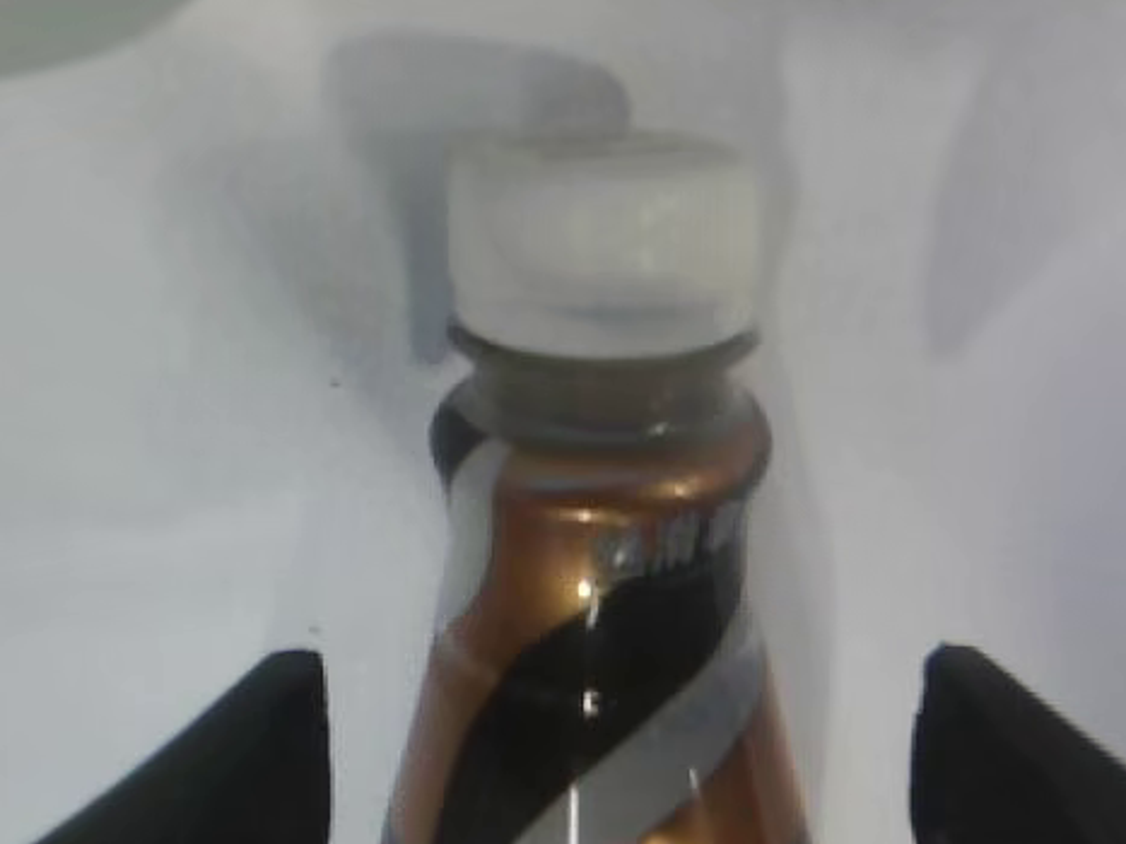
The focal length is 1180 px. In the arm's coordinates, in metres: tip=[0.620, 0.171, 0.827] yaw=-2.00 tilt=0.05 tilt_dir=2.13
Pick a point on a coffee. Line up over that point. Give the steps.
Coffee: pixel (599, 796)
Spot straight below the gripper: (622, 734)
Gap right in the picture ~ -0.002 m
Gap up in the picture ~ -0.005 m
Picture right, in the arm's axes = (cos(yaw), sin(yaw)) = (cos(-2.00), sin(-2.00)) = (-0.416, -0.909)
Picture up, in the arm's axes = (-sin(yaw), cos(yaw)) = (0.909, -0.416)
Move = gap right * picture right + gap up * picture up = -0.002 * (-0.416, -0.909) + (-0.005) * (0.909, -0.416) = (-0.004, 0.004) m
Target = tip + move = (0.620, 0.171) + (-0.004, 0.004) = (0.616, 0.175) m
Distance to move = sqrt((-0.004)**2 + 0.004**2) = 0.006 m
Lined up already (within 0.02 m)? 0.006 < 0.02, so yes
